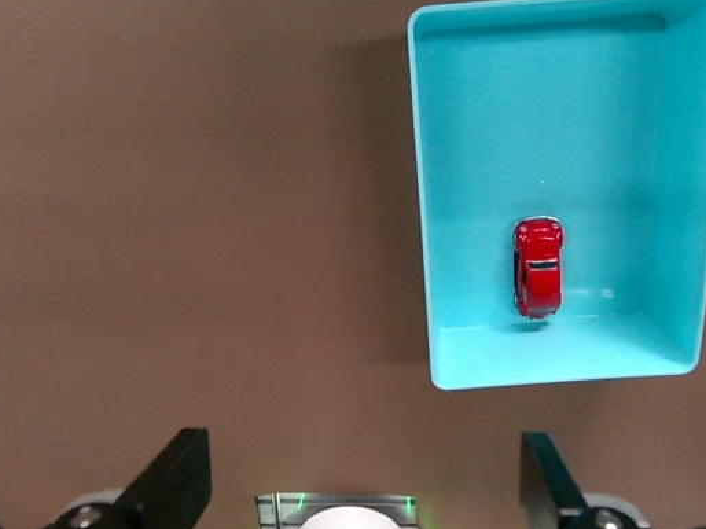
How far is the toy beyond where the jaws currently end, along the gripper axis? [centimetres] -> 34.2 cm.
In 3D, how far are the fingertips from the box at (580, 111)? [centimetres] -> 41.9 cm.
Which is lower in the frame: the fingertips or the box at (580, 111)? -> The fingertips.
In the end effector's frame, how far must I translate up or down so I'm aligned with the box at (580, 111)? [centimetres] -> Up: 15.0 cm.
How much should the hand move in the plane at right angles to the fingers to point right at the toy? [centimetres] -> Right: 14.1 cm, then up: 0.7 cm.
